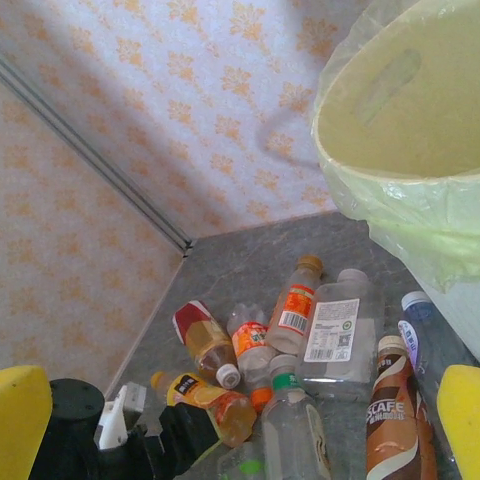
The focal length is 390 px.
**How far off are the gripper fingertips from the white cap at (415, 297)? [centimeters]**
40.0

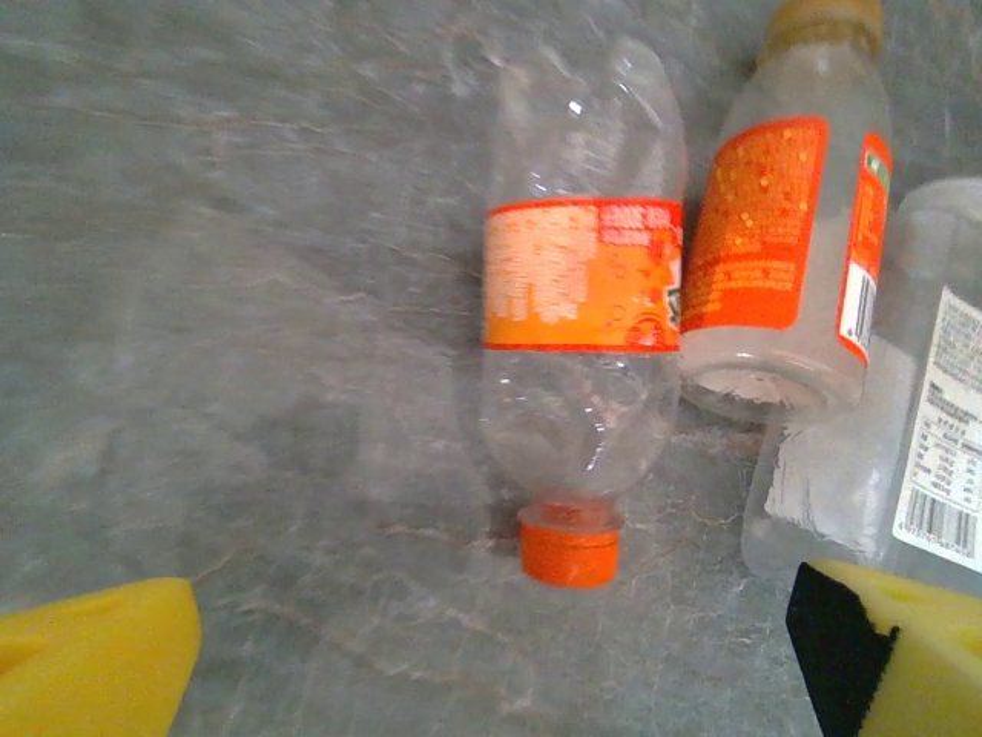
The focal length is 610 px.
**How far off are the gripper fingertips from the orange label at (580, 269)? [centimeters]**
9.4

